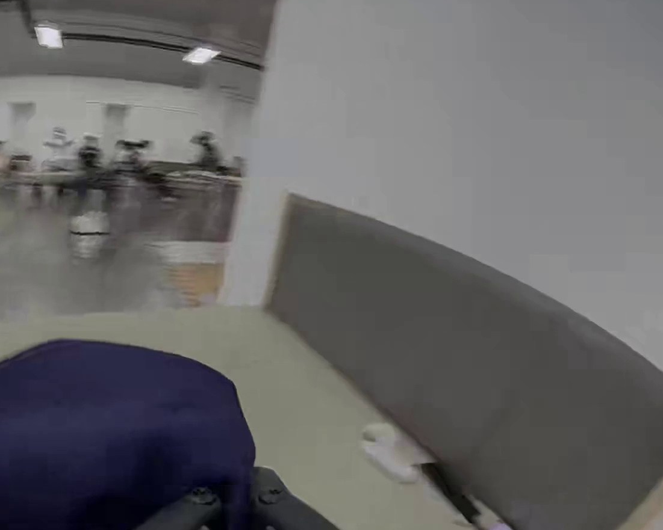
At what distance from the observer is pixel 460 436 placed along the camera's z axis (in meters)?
0.569

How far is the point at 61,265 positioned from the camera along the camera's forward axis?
221.2 cm

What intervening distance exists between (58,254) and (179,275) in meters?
1.235

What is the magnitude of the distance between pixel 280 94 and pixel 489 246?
97.9 cm

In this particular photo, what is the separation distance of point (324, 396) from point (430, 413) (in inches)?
9.17

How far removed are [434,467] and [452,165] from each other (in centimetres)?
61.4

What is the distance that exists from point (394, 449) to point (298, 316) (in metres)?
0.458

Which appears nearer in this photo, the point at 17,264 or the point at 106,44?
the point at 17,264

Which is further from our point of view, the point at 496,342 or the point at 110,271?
the point at 110,271

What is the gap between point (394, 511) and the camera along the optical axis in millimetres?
449

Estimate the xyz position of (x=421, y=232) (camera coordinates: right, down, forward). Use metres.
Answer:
(0.205, -0.077, 0.774)

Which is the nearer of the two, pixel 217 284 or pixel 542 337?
pixel 542 337

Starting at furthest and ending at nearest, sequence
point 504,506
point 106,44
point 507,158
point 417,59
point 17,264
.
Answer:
1. point 106,44
2. point 17,264
3. point 417,59
4. point 507,158
5. point 504,506

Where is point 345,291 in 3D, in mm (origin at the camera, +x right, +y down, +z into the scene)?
(34, 62, 820)

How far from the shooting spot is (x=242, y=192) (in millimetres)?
1413

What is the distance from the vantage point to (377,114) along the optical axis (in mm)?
892

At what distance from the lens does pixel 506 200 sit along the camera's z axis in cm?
63.1

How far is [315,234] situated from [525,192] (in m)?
0.525

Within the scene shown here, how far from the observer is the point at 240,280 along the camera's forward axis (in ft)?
4.501

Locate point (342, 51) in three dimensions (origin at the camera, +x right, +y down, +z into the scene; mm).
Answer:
(76, -689, 997)

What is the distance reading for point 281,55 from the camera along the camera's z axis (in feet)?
4.081

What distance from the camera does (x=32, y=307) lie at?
1.485 metres

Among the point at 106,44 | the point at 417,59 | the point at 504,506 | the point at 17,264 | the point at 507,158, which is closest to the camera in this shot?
the point at 504,506
